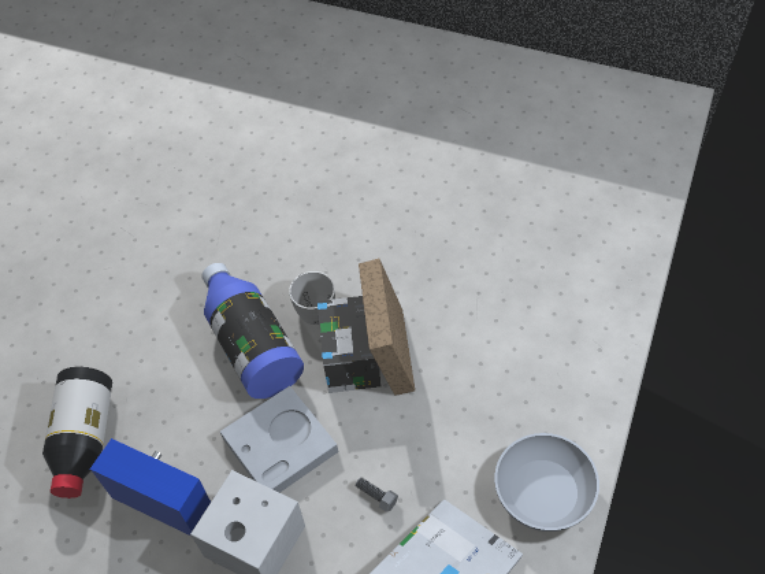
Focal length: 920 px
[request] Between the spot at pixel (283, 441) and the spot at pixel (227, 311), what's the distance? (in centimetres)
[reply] 15.3 centimetres
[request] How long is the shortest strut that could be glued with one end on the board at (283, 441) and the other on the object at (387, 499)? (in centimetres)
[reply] 4.2 centimetres
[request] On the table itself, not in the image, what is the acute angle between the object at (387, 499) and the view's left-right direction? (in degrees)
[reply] 35 deg
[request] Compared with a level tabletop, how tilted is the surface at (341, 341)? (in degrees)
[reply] 0 deg
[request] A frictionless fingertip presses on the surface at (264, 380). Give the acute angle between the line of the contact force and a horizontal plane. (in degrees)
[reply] 0 deg
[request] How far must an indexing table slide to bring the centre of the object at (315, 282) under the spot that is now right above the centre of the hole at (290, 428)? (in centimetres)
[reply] 16.1 centimetres
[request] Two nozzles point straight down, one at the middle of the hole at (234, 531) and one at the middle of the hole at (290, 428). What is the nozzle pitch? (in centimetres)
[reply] 13.3 centimetres
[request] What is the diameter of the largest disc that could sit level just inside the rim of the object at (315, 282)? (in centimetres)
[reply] 4.8 centimetres
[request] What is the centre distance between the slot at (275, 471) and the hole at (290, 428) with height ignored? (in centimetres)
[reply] 4.9 centimetres
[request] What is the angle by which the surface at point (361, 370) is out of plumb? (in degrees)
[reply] 0 deg
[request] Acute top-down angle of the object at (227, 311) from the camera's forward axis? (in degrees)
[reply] 26 deg
